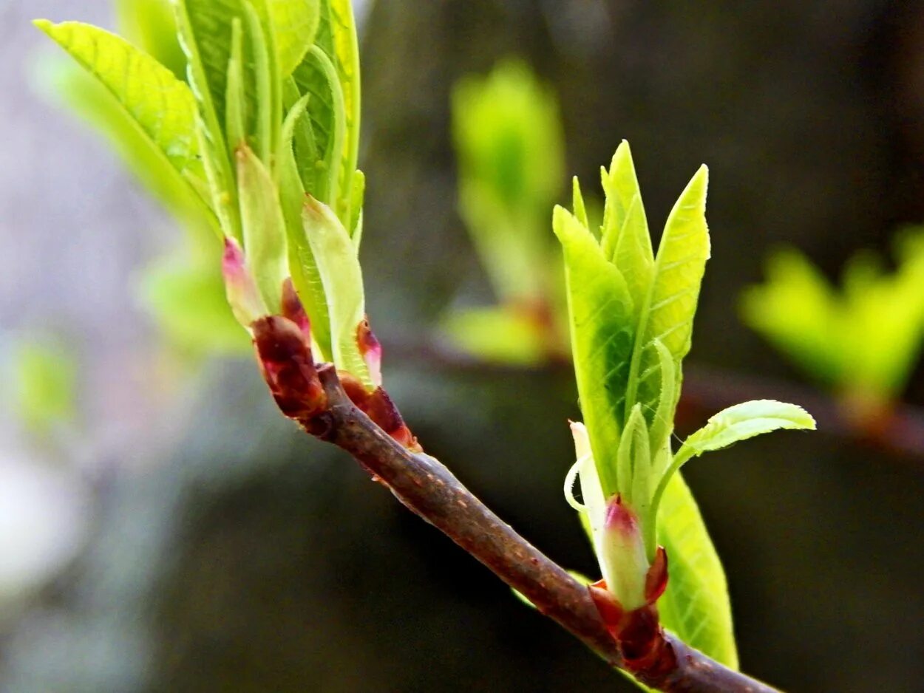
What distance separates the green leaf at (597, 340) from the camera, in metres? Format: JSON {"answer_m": 0.088}
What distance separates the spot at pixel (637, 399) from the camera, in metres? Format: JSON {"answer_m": 0.090}
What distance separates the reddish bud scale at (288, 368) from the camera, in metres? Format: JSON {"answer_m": 0.084}
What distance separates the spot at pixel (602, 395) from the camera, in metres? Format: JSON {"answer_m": 0.089}
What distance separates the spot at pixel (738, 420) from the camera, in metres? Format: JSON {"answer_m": 0.088}
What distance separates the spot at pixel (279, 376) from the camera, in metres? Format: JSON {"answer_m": 0.083}
